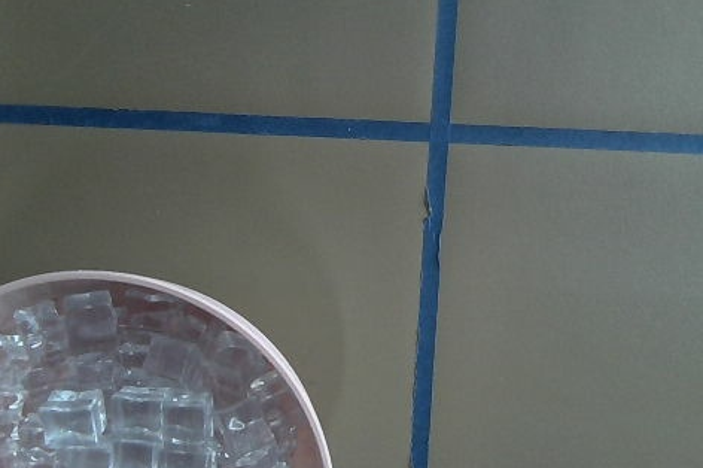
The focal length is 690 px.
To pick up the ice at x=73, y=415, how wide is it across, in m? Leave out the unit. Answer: 0.032
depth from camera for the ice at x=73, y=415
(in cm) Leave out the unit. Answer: 33.5
